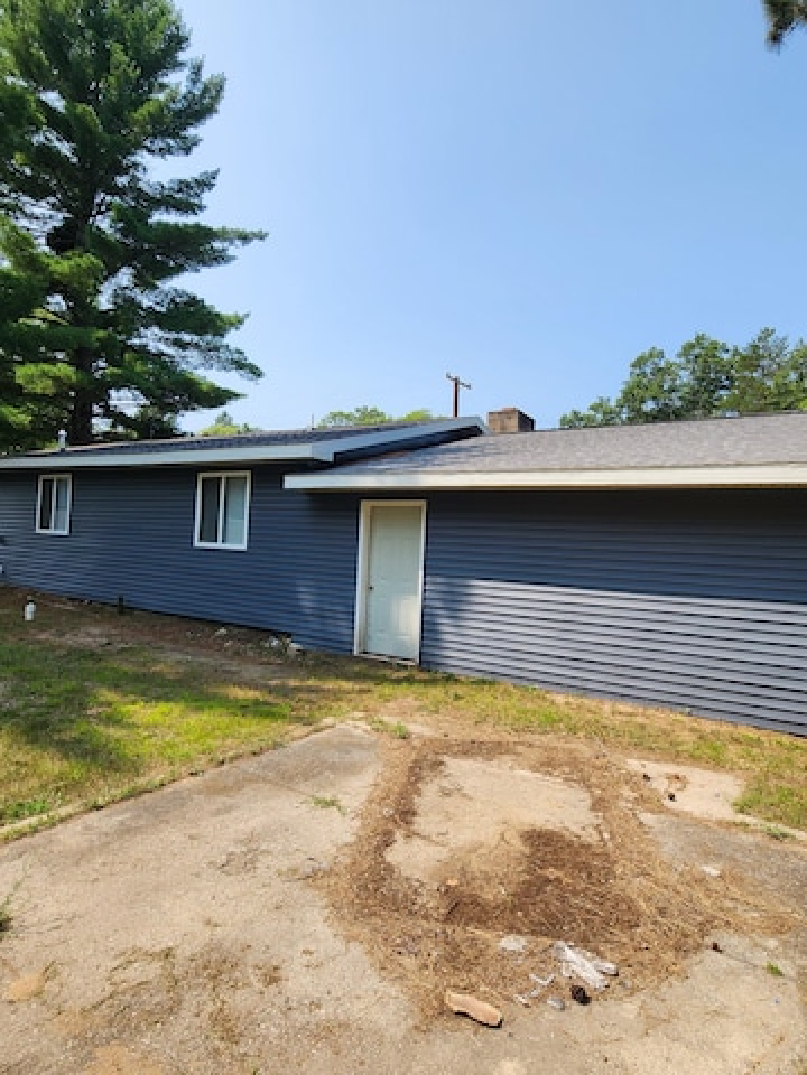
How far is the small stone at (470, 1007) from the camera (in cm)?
207.8
